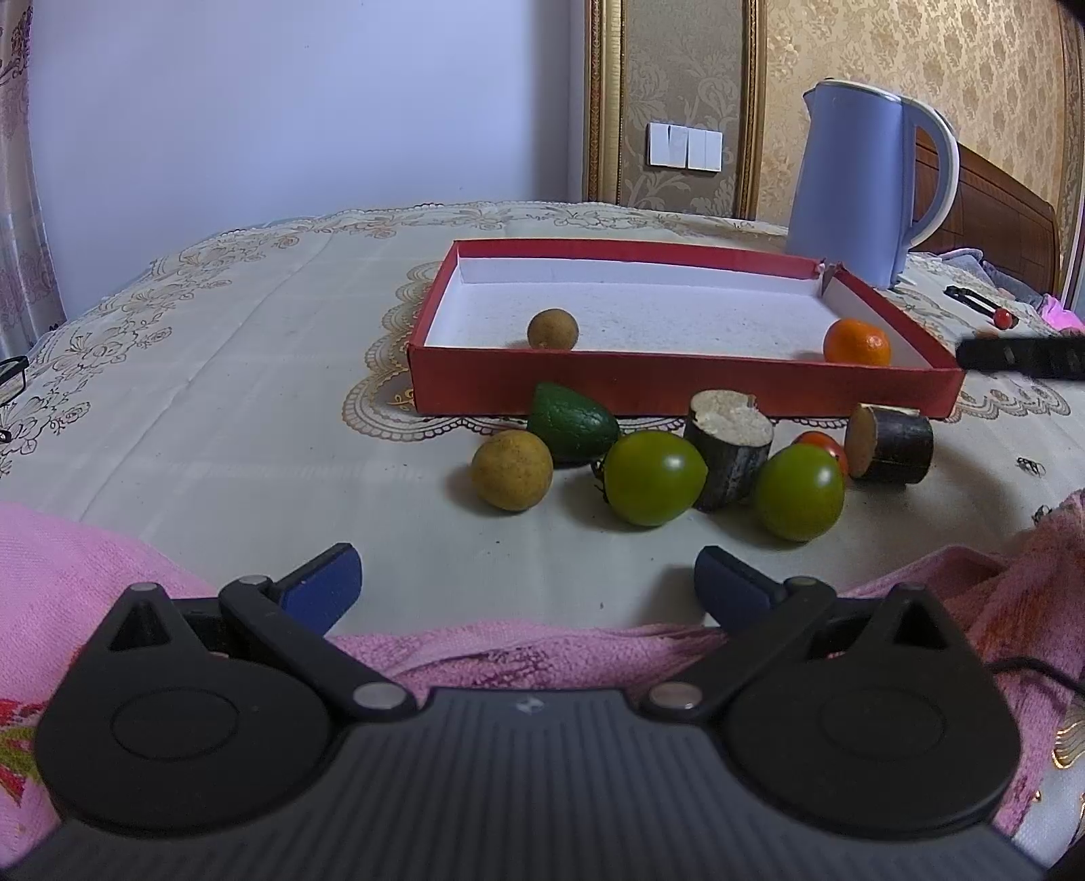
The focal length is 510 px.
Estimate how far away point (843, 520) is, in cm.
16.6
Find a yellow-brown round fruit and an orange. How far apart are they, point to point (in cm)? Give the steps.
Yellow-brown round fruit: pixel (510, 466), depth ≈ 16.3 cm
Orange: pixel (853, 341), depth ≈ 24.3 cm
Gap in the image plane ≈ 20.1 cm
Depth gap = 24.3 - 16.3 = 8.0 cm
Distance = √(gap in the image plane² + depth gap²) = √(20.1² + 8.0²) = 21.6 cm
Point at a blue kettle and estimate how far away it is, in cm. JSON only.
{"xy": [853, 203], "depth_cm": 41.6}
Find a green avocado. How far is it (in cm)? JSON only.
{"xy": [578, 429], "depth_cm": 18.4}
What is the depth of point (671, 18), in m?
0.709
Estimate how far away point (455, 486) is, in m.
0.184
